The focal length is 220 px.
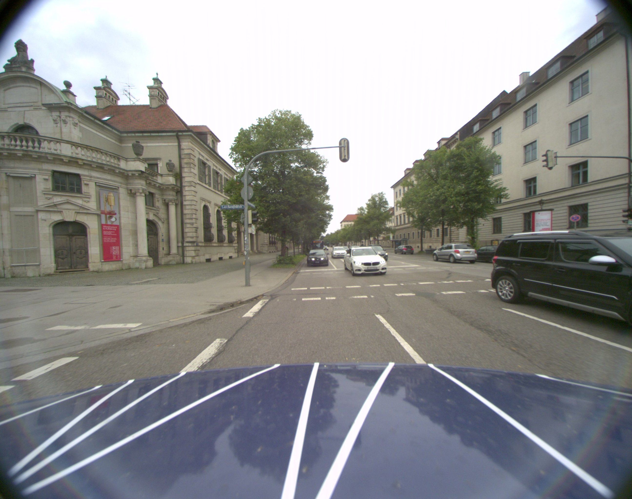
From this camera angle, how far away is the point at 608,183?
62.9 ft

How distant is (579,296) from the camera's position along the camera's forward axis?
3825mm

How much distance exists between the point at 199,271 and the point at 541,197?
3579 cm

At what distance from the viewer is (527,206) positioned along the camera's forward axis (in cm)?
2669

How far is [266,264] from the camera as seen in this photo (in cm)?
2072

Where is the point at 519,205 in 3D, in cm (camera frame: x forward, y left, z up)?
(2749, -2503, 581)

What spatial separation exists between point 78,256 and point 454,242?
4869 cm

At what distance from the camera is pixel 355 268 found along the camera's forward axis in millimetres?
11937

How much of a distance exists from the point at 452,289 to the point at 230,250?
2714 cm

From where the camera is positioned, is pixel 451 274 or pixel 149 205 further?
pixel 149 205

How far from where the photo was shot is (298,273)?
15.2 meters

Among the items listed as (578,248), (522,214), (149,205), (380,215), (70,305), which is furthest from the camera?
(380,215)

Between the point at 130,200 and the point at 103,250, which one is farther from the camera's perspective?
the point at 130,200

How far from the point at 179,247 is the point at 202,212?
4.15 metres

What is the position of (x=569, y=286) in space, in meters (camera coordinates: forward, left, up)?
(3.89, -4.43, -0.60)

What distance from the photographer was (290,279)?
1269 cm

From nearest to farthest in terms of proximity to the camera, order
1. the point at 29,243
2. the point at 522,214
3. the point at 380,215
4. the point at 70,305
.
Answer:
the point at 70,305 < the point at 29,243 < the point at 522,214 < the point at 380,215

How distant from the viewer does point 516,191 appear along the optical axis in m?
28.1

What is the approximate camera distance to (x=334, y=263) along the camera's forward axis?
20540mm

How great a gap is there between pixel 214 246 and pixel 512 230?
3715 cm

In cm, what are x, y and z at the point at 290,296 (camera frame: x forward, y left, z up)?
(794, 95, -159)

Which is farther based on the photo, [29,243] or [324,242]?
[324,242]

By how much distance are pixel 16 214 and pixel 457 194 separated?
32.4 meters
